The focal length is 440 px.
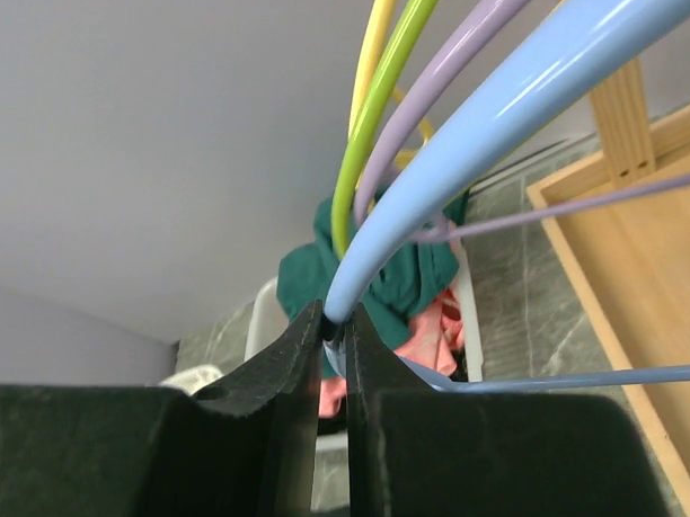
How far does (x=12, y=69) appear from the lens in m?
0.467

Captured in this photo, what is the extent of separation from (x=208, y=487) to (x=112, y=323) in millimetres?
1002

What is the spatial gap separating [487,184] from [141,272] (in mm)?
602

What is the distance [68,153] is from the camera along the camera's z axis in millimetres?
561

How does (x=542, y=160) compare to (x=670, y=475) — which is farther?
(x=542, y=160)

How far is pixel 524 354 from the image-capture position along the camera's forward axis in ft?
1.728

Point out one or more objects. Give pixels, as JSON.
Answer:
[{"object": "light-blue hanger", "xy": [466, 136]}]

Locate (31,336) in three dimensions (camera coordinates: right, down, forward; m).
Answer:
(-0.555, 0.138, 0.782)

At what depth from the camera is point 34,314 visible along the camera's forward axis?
80.1 cm

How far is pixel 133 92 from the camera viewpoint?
50.1cm

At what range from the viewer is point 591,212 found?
1.803ft

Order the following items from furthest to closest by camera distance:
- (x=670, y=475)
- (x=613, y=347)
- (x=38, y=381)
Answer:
(x=38, y=381) > (x=613, y=347) > (x=670, y=475)

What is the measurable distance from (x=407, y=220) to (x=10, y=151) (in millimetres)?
650

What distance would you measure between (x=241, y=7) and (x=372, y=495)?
0.494 meters

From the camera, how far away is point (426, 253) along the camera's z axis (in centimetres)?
47.8

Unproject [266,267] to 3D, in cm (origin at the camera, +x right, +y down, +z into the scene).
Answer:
(-14.1, 1.6, 80.1)

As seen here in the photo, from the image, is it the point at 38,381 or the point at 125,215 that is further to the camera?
the point at 38,381

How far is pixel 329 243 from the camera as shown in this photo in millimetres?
577
